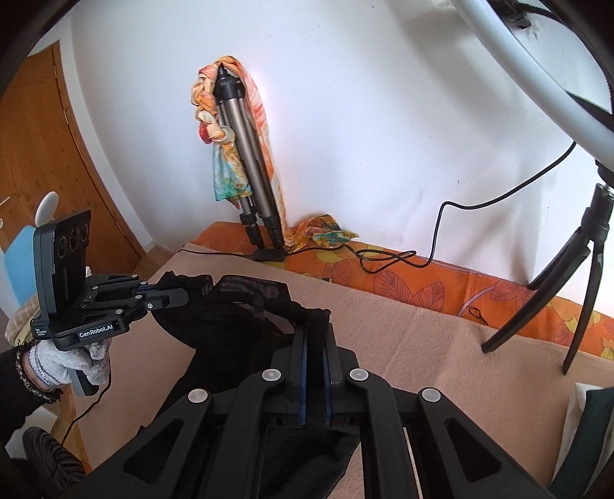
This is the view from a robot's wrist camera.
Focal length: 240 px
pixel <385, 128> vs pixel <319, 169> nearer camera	pixel <385, 128>
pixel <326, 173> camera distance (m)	0.319
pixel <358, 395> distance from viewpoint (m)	0.072
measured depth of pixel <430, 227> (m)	0.285
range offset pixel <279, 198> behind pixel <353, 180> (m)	0.053
